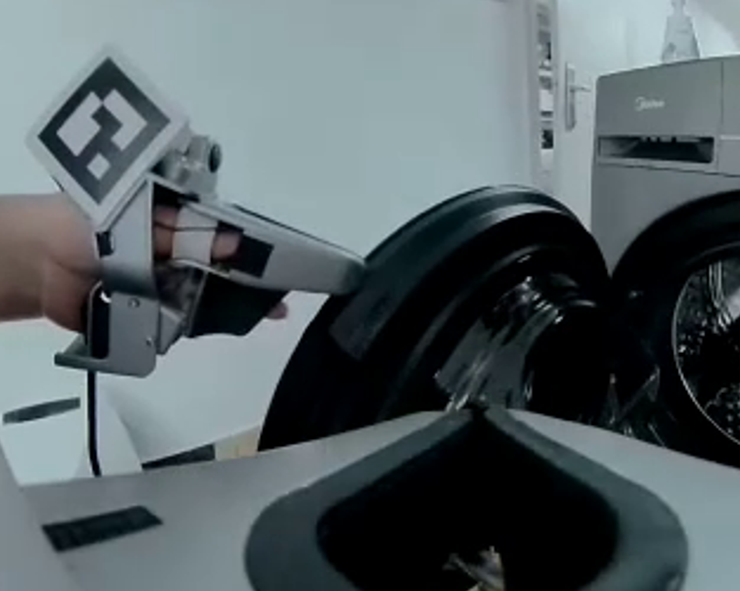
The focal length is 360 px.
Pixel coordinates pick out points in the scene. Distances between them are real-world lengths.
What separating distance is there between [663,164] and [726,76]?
13.1 centimetres

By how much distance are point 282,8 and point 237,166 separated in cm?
57.7

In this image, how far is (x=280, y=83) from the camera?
1149 mm

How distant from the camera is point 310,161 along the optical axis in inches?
50.33

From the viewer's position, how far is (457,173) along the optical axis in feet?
4.831

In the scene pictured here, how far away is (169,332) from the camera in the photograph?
0.666ft

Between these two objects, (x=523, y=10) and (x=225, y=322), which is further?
(x=523, y=10)

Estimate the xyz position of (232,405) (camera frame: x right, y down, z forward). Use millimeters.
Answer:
(-552, 437, 1461)

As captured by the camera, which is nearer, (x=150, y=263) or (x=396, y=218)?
(x=150, y=263)

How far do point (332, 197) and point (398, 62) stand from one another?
593mm

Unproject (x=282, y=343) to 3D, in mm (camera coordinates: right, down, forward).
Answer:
(-342, 190, 1455)

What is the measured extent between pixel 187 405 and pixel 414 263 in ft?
4.796

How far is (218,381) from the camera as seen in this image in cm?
141.7

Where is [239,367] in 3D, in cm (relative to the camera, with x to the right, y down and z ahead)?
(-50.4, 28.0, 143.0)

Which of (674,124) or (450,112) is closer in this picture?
(674,124)

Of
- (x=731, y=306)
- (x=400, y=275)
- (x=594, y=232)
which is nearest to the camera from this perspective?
(x=400, y=275)

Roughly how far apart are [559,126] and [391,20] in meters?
0.943

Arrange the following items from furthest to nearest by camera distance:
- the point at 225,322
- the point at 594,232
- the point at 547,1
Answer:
the point at 547,1 → the point at 594,232 → the point at 225,322

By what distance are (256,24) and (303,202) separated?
0.648 m

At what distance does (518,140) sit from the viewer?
150.7cm

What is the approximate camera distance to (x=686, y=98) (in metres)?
0.254

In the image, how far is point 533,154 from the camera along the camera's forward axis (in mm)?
1541

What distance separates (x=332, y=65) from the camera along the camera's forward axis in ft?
3.838
